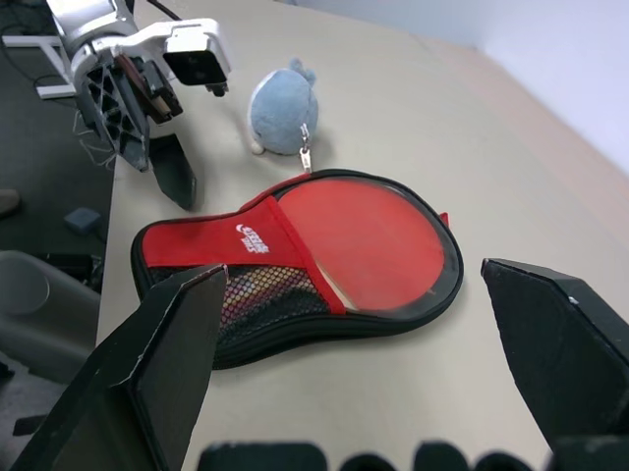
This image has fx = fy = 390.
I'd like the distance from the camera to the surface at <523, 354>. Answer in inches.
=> 3.3 inches
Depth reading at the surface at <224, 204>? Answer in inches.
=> 12.9 inches
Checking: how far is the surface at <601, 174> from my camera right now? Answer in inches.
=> 23.7 inches
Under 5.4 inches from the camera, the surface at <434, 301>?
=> no
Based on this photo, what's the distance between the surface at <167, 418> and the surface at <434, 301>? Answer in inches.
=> 10.6 inches
